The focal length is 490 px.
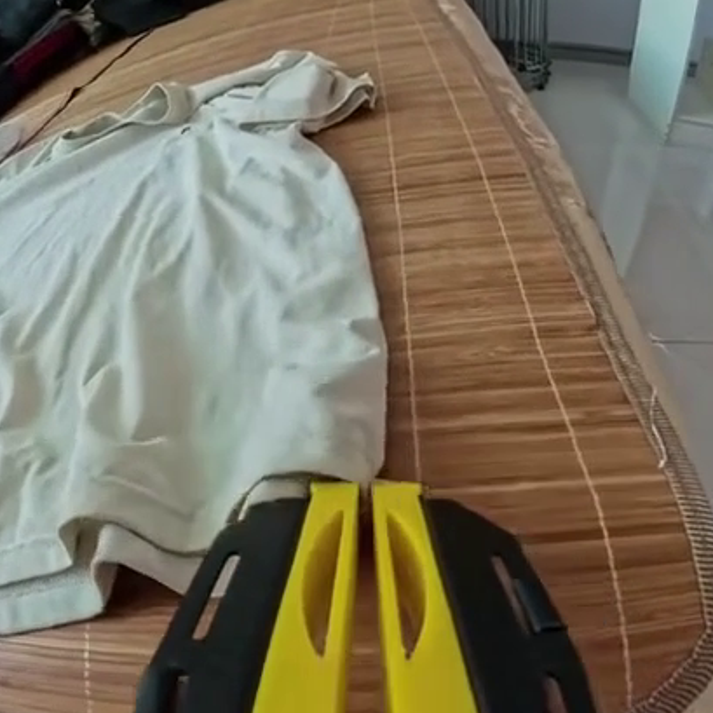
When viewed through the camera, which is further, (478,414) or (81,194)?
(81,194)

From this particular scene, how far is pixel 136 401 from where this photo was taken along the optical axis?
240 mm

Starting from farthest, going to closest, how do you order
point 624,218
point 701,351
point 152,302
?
point 624,218 → point 701,351 → point 152,302

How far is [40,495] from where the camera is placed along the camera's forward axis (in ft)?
0.676

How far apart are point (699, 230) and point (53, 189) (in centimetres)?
132.9

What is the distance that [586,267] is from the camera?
27.0 centimetres

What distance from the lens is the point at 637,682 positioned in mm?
114

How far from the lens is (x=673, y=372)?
82.9cm

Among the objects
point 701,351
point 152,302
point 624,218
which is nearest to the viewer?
point 152,302

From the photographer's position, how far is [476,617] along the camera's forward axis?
7.2 cm

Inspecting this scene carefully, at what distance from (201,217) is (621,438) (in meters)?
0.317

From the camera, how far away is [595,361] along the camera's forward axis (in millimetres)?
219

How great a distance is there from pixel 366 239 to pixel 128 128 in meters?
0.398

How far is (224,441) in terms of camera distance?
217 mm

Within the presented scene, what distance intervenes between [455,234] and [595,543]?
21.1cm

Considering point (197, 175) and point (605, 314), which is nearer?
point (605, 314)

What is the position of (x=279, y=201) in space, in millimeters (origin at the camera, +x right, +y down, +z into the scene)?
(-54, -112, 350)

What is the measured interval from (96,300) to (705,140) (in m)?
1.735

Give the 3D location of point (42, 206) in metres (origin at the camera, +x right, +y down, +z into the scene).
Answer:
(-0.347, -0.191, 0.494)

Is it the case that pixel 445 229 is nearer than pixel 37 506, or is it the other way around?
pixel 37 506

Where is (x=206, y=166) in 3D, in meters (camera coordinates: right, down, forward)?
(-0.131, -0.175, 0.425)

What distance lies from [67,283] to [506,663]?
1.352ft

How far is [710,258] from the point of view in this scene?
101.0 cm
